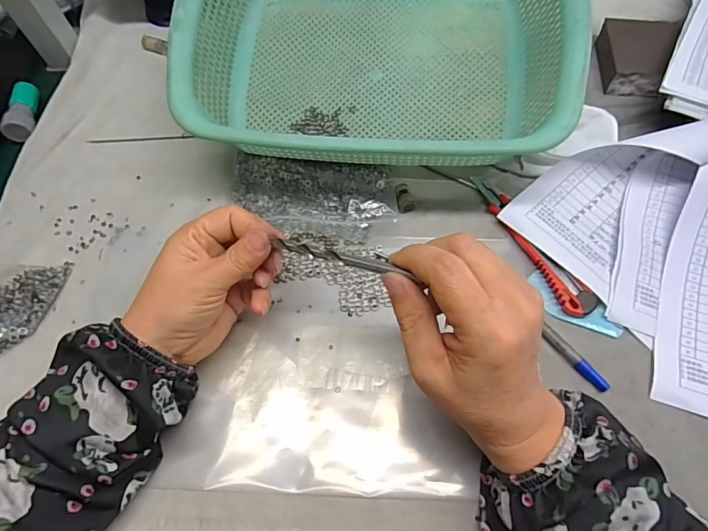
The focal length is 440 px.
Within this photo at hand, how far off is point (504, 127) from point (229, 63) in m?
0.246

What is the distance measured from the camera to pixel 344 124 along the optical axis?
39.0cm

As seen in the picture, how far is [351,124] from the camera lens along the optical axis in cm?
39.0

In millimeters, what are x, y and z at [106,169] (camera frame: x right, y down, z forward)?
(-222, -86, 398)

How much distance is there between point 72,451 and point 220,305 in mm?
108

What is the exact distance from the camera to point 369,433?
0.293 meters

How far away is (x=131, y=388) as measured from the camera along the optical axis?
245mm

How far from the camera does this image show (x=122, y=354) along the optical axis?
0.826 ft

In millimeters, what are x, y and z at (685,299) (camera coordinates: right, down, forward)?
(242, 25, 324)

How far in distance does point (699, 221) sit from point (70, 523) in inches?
17.95

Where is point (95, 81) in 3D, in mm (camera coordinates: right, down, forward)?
(-257, -183, 442)

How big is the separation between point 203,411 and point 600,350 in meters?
0.282

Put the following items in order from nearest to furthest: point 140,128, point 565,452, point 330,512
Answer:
1. point 565,452
2. point 330,512
3. point 140,128

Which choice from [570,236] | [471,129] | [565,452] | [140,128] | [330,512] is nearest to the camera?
[565,452]

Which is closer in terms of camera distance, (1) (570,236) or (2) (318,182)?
(1) (570,236)

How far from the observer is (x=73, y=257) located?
359mm

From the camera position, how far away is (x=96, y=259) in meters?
0.359

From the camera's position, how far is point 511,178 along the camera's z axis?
376 millimetres

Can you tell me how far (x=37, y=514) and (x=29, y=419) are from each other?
0.159ft

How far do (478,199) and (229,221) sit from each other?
0.678 ft

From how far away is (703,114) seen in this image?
0.343 meters

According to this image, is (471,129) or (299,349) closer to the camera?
(299,349)

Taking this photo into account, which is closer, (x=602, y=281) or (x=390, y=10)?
(x=602, y=281)
